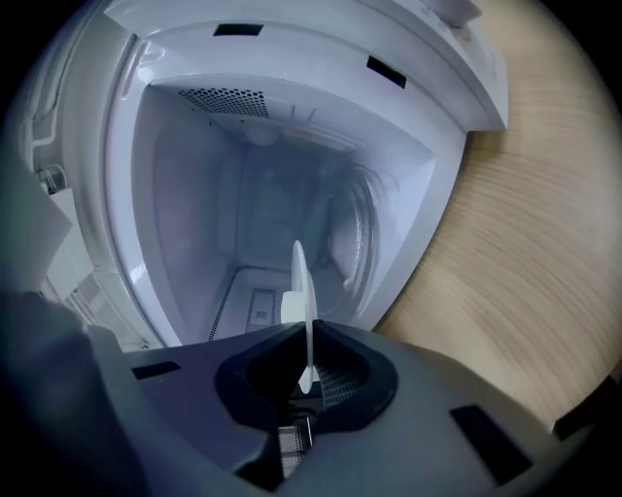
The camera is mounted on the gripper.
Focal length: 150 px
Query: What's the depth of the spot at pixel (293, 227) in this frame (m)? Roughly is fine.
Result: ~0.35 metres
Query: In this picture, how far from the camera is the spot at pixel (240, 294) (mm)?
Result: ~290 millimetres
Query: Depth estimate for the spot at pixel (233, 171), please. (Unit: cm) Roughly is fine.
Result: ~25 centimetres
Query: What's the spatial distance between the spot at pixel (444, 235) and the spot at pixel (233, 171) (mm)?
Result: ~334 millimetres
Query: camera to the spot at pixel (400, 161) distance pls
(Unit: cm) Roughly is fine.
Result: ~9 centimetres
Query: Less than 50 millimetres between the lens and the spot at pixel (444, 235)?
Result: no
